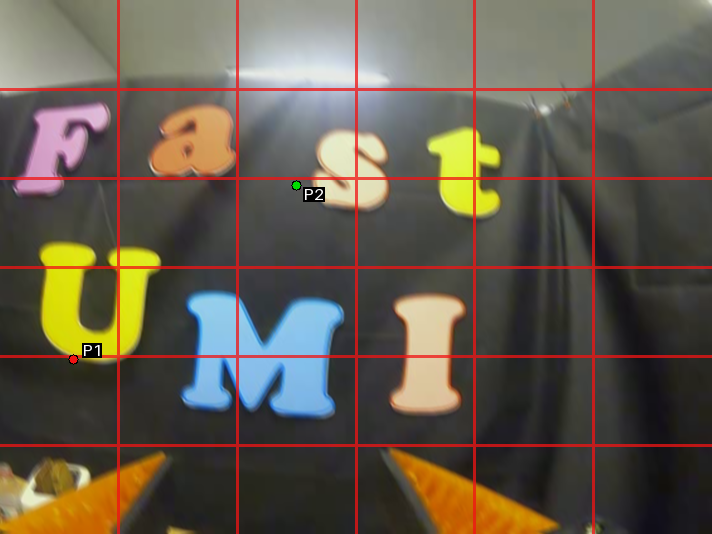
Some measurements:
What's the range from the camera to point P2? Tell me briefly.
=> About 97.2 centimeters from the camera.
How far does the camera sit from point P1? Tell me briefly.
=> About 77.8 centimeters.
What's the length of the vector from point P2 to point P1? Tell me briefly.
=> Roughly 74.3 centimeters.
